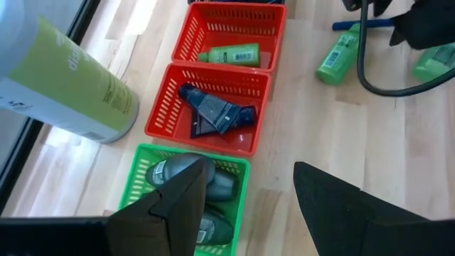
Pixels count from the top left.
> If you kept only the pixel columns with index above width / 2, would the part of the green basket near column 152, row 153 still be visible?
no
> I want a half-size crop that excludes the part of the green basket near column 152, row 153. Which half do I discard, right or left?
left
